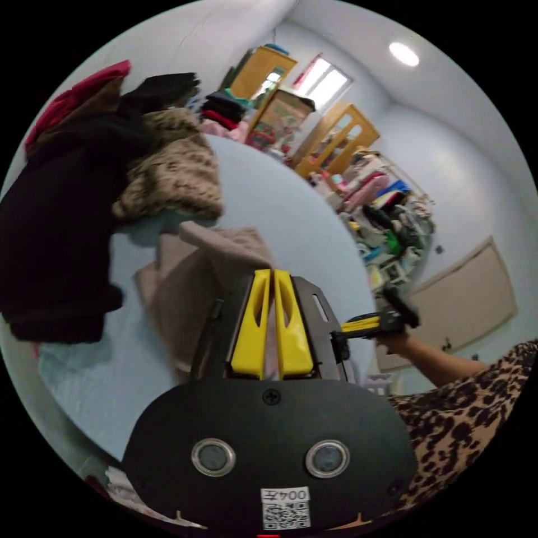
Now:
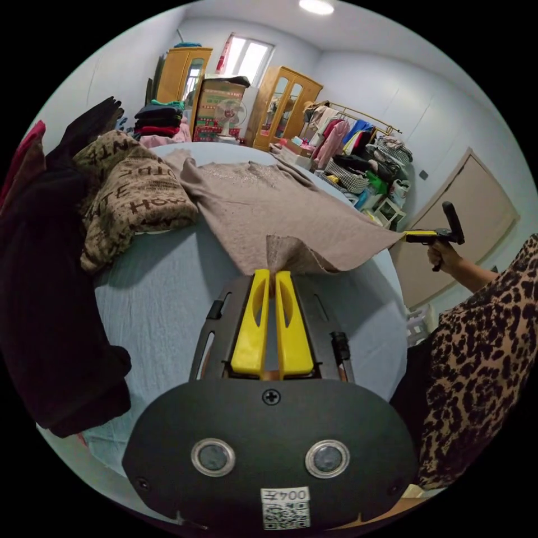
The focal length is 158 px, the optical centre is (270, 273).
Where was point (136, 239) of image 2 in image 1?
[165, 211]
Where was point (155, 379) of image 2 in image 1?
[133, 329]
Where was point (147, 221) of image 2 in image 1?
[182, 201]
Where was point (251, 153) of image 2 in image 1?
[290, 174]
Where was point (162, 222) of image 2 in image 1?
[193, 207]
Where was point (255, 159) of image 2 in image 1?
[291, 181]
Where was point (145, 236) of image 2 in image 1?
[173, 212]
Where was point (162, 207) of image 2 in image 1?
[199, 196]
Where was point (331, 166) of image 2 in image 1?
[357, 214]
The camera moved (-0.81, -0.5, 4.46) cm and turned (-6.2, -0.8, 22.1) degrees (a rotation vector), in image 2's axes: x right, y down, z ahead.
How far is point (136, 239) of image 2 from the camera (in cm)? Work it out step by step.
Match in image 1: (165, 211)
Lens distortion: too large to triangulate
Depth ≈ 25.3 cm
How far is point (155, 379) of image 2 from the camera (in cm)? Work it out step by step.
Match in image 1: (133, 329)
Lens distortion: too large to triangulate
Depth ≈ 15.2 cm
